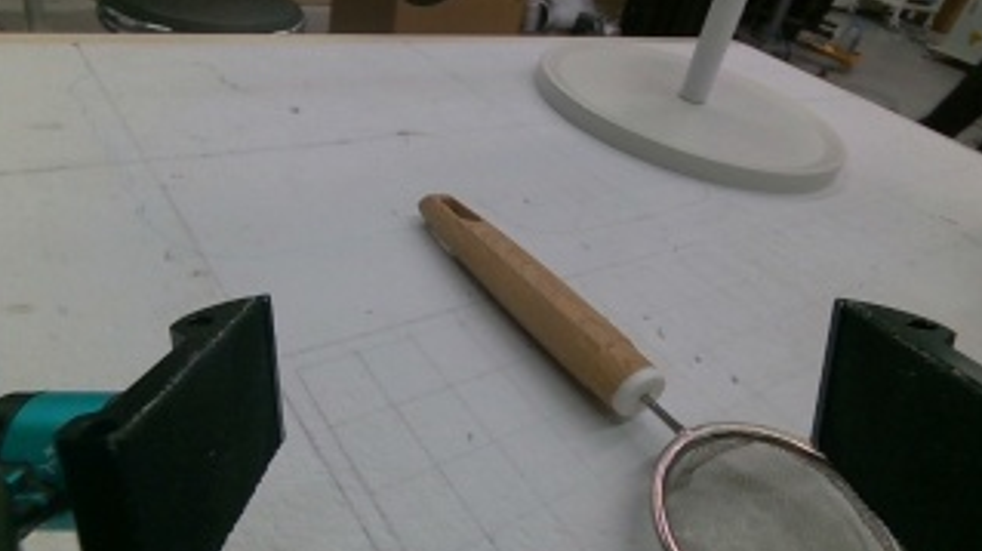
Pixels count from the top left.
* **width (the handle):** 20 mm
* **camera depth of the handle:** 226 mm
